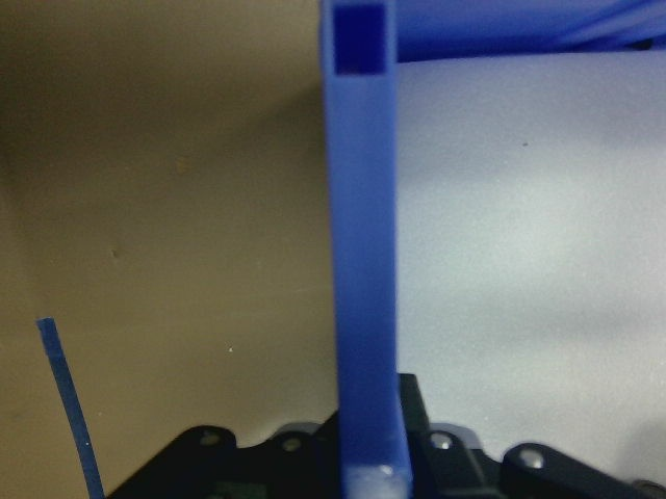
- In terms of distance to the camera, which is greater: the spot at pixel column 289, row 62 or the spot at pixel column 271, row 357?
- The spot at pixel column 271, row 357.
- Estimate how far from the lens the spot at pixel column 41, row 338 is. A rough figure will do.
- 260 mm.
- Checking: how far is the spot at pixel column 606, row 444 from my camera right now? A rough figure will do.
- 248 mm.
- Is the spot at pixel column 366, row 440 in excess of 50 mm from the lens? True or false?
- True.
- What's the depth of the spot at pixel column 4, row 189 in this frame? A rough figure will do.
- 242 mm.
